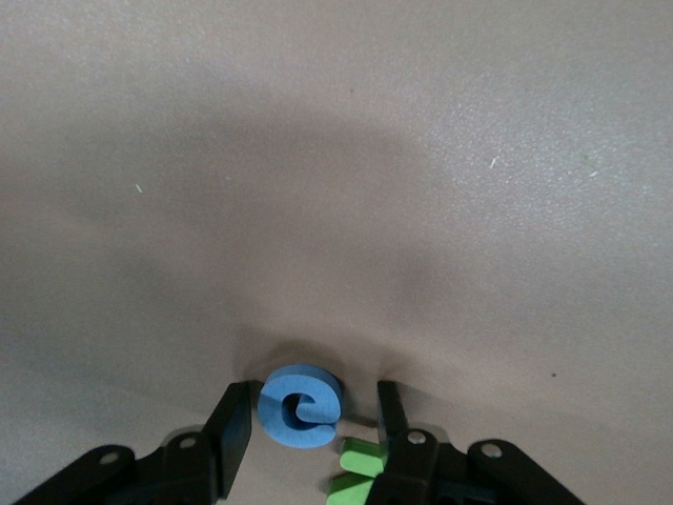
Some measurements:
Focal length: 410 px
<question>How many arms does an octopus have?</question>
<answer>Eight</answer>
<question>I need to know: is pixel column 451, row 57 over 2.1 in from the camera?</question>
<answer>Yes</answer>
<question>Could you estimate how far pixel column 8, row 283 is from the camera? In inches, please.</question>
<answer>6.0 in</answer>
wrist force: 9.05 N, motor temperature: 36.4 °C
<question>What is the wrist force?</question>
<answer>9.05 N</answer>
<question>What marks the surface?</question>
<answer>It has a few tiny white flecks and small dark specks.</answer>
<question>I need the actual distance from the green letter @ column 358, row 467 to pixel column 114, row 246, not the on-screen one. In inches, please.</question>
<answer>4.8 in</answer>
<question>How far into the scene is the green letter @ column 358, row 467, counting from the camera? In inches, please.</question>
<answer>6.0 in</answer>
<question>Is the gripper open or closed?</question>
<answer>The gripper is open, with its two jaws spread apart.</answer>
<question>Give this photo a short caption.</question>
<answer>Foam pieces by a robot gripper</answer>
